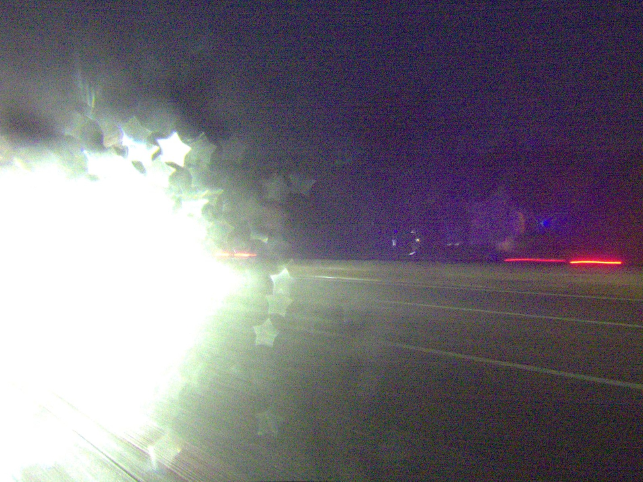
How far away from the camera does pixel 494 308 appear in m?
8.94

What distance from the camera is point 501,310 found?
28.6 ft

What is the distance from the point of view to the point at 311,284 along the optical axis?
48.3ft

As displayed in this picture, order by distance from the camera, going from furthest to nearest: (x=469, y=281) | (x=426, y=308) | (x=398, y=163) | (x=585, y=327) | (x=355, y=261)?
(x=398, y=163) → (x=355, y=261) → (x=469, y=281) → (x=426, y=308) → (x=585, y=327)

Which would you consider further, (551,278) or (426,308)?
(551,278)

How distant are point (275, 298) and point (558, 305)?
22.2 feet

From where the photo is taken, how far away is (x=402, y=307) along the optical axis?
958 cm

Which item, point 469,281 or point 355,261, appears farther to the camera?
point 355,261

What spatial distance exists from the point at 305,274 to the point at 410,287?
5.80m

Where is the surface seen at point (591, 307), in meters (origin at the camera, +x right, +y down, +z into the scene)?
(5.79, 1.40, 9.01)

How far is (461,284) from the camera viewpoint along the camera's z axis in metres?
13.8

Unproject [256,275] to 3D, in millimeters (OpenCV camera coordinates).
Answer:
(-3192, 1658, 19419)

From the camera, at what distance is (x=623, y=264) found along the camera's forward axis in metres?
13.6

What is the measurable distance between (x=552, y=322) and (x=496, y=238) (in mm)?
33922

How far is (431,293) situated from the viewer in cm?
1157

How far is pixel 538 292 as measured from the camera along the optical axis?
1178 centimetres

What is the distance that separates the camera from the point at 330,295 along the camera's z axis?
1166 centimetres

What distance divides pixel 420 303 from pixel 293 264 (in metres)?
9.78

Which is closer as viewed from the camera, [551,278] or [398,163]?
[551,278]

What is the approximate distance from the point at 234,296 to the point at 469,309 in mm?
6333

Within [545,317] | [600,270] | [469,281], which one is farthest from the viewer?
[469,281]

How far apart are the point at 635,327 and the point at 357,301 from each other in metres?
5.41

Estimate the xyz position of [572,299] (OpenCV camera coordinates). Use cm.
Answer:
(643, 146, 1076)
